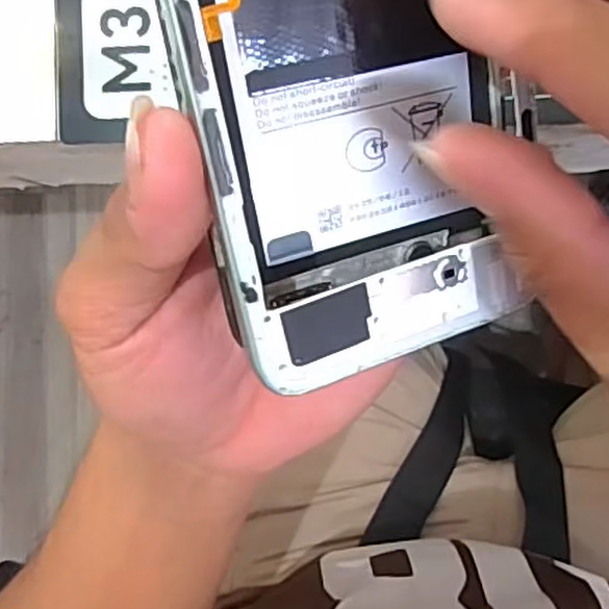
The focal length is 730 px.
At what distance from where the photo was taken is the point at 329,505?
18.54 inches

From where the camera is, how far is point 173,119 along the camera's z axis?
0.131m

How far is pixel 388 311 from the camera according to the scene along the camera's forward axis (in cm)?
16.2

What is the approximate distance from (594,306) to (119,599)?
0.199 m

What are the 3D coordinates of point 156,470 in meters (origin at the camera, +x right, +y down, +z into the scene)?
(-0.046, 0.052, 0.235)

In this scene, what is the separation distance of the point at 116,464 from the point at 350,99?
0.150 metres

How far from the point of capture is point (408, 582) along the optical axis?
1.198 feet

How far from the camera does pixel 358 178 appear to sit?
0.161 m

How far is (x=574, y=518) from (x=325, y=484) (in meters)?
0.156

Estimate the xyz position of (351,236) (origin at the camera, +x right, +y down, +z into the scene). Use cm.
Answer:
(1.1, -1.6, 16.6)

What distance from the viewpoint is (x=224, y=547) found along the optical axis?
267mm

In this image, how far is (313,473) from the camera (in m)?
0.474

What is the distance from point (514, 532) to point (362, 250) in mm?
351

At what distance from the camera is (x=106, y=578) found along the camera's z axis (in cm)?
25.7

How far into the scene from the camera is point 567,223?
0.427ft

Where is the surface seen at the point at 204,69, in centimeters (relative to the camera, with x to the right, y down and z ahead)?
(-1.8, -4.3, 13.0)

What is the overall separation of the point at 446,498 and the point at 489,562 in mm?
103
